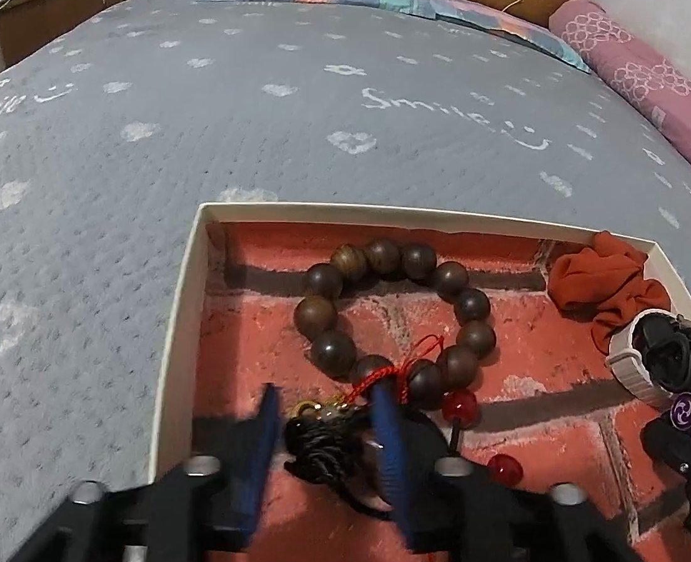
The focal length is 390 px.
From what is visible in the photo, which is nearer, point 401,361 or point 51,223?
point 401,361

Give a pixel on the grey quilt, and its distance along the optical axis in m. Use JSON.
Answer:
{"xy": [45, 275], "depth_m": 0.172}

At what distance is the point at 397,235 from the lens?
20.4cm

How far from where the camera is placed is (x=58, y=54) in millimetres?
486

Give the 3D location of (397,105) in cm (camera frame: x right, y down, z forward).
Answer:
(5.7, -18.8, 38.4)

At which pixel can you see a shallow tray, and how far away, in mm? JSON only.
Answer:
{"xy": [177, 339], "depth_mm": 132}

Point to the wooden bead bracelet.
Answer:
[388, 257]

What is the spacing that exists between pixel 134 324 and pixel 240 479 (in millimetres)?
126

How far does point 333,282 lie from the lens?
0.178 meters

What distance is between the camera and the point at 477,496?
6.2 cm

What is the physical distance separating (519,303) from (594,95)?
916 mm

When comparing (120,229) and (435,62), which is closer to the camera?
(120,229)

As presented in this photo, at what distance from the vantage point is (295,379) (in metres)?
0.159

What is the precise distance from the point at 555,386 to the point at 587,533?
144mm

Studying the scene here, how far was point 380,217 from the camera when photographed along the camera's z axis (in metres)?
0.196

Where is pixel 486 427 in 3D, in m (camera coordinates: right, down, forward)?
(0.064, 0.064, 0.156)

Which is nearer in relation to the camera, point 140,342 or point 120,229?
point 140,342

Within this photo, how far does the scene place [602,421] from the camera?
0.163 m

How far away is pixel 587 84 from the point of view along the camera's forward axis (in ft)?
2.773

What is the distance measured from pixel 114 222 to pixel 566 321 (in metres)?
0.283
